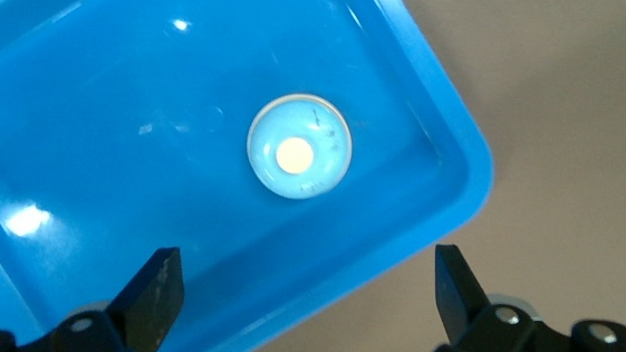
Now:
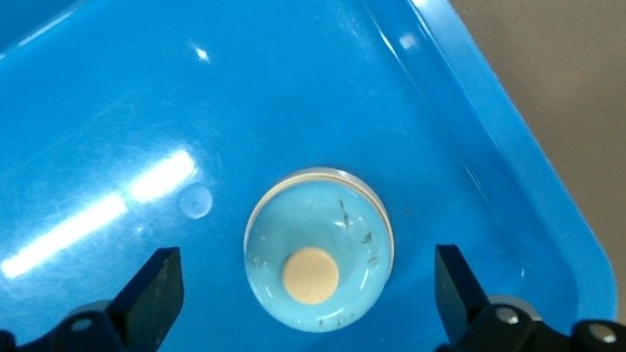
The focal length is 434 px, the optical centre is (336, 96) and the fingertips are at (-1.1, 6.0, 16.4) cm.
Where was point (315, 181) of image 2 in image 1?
[295, 100]
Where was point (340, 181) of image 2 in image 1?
[313, 100]
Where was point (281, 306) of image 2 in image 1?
[275, 179]
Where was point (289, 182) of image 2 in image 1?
[277, 102]
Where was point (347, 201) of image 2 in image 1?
[318, 111]
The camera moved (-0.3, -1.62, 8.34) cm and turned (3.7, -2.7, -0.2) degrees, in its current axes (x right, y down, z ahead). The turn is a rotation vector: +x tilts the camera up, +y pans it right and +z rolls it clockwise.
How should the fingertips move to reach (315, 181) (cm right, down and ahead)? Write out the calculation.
In image 1: (295, 100)
Lens distortion: small
Corrected for the turn = (295, 100) rotated by (-3.7, 2.7, 0.2) degrees = (315, 128)
Shift in y = 128 - 181 = -53 px
Pixels from centre = 128 - 96 = 32 px
Depth = (focal length × move down - pixels from centre × move ahead) / shift = (434 × (-1.62) - 32 × 8.34) / (-53) = (-703.08 - 266.88) / (-53) = -969.96 / (-53) = 18.3 cm
Right of the camera = (x - centre x) × depth / focal length = (315 - 336) × 18.3 / 434 = -0.9 cm
Down from the camera = (y - centre y) × depth / focal length = (181 - 96) × 18.3 / 434 = 3.6 cm
From the fingertips = (right, down, depth) - fingertips = (-0.9, 3.6, 18.3) - (-1.1, 6.0, 16.4) = (0.2, -2.4, 1.9) cm
Between the fingers? no
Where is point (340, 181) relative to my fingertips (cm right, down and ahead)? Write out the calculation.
In image 1: (313, 100)
Lens distortion: small
Corrected for the turn = (313, 100) rotated by (-3.7, 2.7, 0.2) degrees = (333, 128)
Shift in y = 128 - 181 = -53 px
Pixels from centre = 128 - 96 = 32 px
Depth = (focal length × move down - pixels from centre × move ahead) / shift = (434 × (-1.62) - 32 × 8.34) / (-53) = (-703.08 - 266.88) / (-53) = -969.96 / (-53) = 18.3 cm
Right of the camera = (x - centre x) × depth / focal length = (340 - 336) × 18.3 / 434 = 0.2 cm
Down from the camera = (y - centre y) × depth / focal length = (181 - 96) × 18.3 / 434 = 3.6 cm
From the fingertips = (right, down, depth) - fingertips = (0.2, 3.6, 18.3) - (-1.1, 6.0, 16.4) = (1.3, -2.4, 1.9) cm
Between the fingers? no
